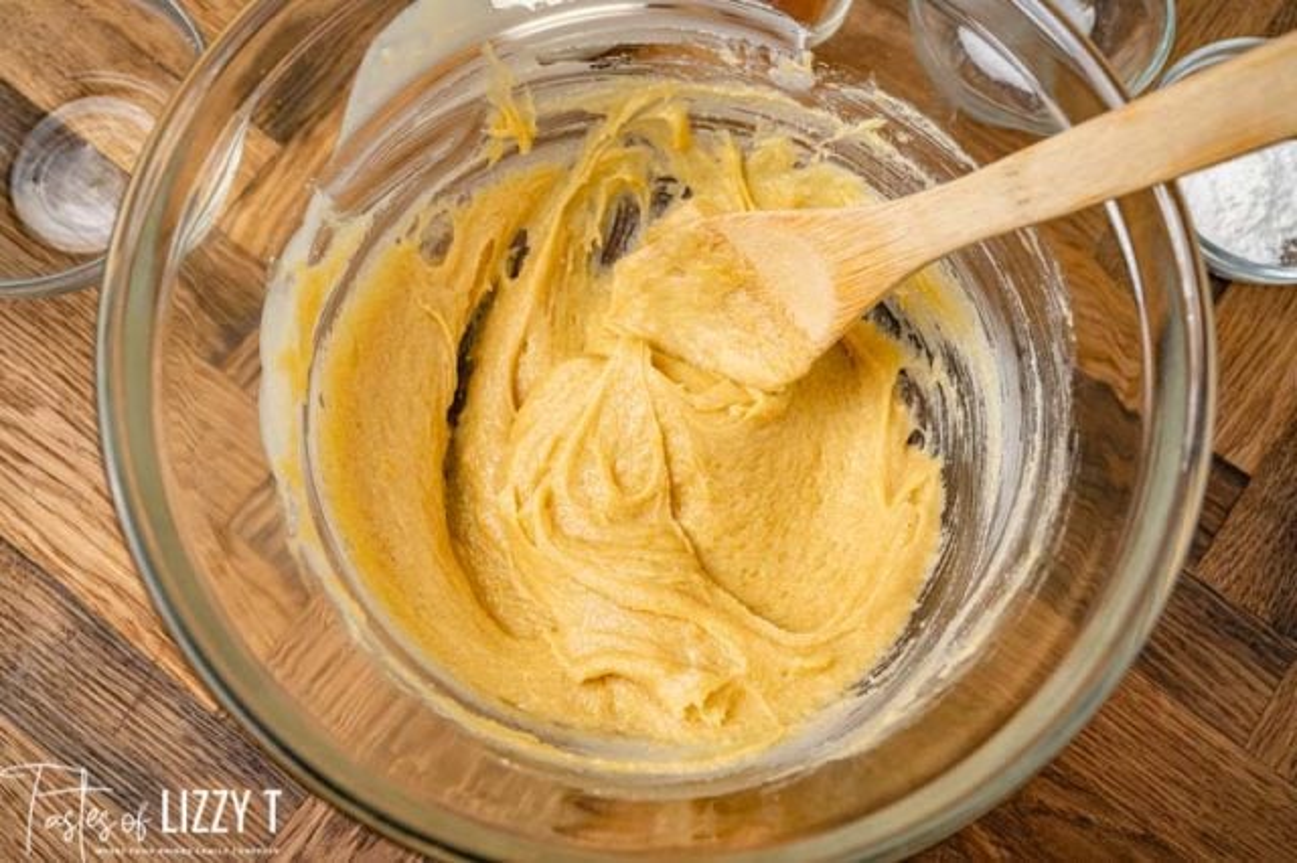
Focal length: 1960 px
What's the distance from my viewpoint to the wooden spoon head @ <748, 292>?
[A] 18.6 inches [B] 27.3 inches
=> [A]
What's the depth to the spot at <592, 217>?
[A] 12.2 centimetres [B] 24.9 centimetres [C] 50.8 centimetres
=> [C]
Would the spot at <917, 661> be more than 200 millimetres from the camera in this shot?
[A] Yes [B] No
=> [A]
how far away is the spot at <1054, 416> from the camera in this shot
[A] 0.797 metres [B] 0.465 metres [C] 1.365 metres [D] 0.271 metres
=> [B]
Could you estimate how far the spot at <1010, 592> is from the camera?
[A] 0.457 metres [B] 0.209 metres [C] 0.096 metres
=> [A]
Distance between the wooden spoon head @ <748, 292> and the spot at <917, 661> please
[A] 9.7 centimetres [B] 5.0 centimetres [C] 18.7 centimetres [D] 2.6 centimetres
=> [A]
